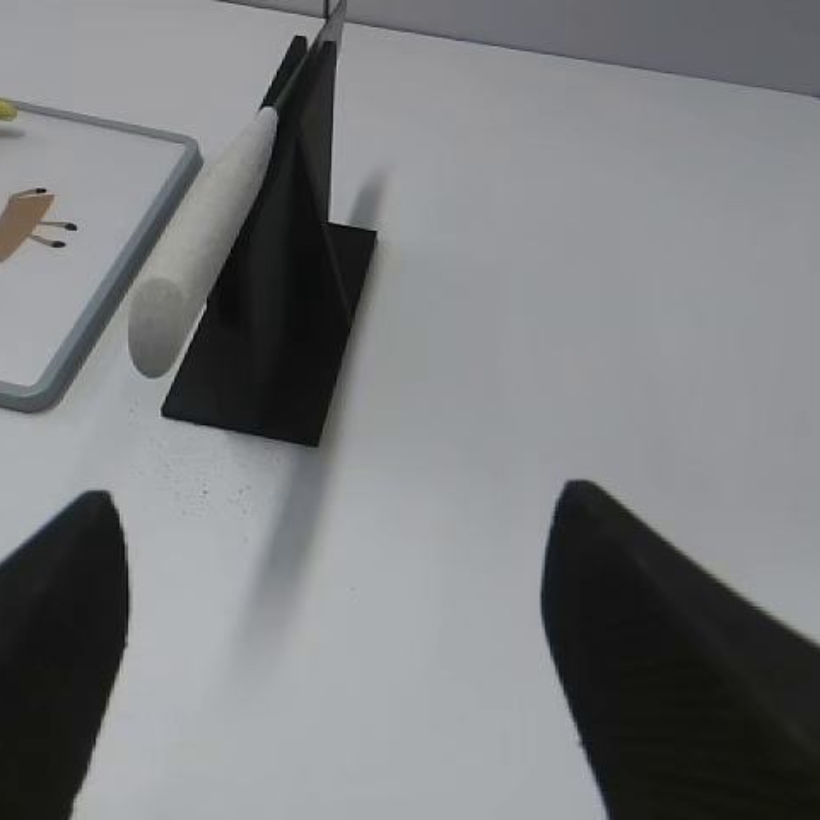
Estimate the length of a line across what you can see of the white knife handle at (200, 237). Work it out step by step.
Physical size ~ 2.3 cm
Edges: (169, 222), (229, 252)
Size in the image = sqrt((229 - 169)**2 + (252 - 222)**2) = 67 px
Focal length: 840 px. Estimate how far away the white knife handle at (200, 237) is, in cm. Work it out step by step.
Distance from the camera = focal length * physical size / size in the image = 840 * 2.3 / 67 = 28.8 cm
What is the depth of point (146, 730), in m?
0.32
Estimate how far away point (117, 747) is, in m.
0.31
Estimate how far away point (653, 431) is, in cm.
41.8
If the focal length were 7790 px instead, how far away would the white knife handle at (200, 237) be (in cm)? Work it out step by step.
Distance from the camera = focal length * physical size / size in the image = 7790 * 2.3 / 67 = 267.4 cm
